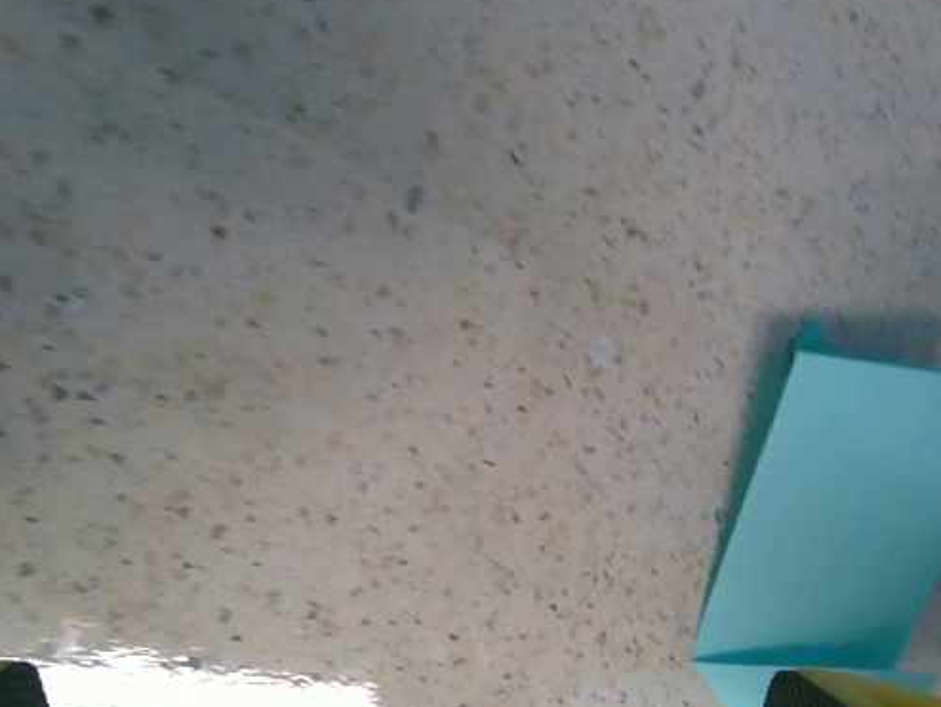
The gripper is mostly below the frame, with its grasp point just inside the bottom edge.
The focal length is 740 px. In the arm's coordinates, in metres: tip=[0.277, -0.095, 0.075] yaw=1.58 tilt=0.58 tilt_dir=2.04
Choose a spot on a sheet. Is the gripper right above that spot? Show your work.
Sheet: pixel (860, 515)
Spot straight below the gripper: (239, 533)
Offset right in the picture ≈ 0.200 m
Offset up in the picture ≈ -0.027 m (measured in the arm's xy plane; from this camera angle, the point appears above the landing spot)
Picture right, in the arm's axes = (cos(yaw), sin(yaw)) = (cos(1.58), sin(1.58)) = (-0.009, 1.000)
Picture up, in the arm's axes = (-sin(yaw), cos(yaw)) = (-1.000, -0.009)
Move = offset right × picture right + offset up × picture up = 0.200 × (-0.009, 1.000) + (-0.027) × (-1.000, -0.009) = (0.025, 0.200) m
Target = tip + move = (0.277, -0.095) + (0.025, 0.200) = (0.302, 0.105) m
Length of the move = √(0.025² + 0.200²) = 0.202 m
Lined up (within 0.02 m)? 0.202 ≥ 0.02, so no
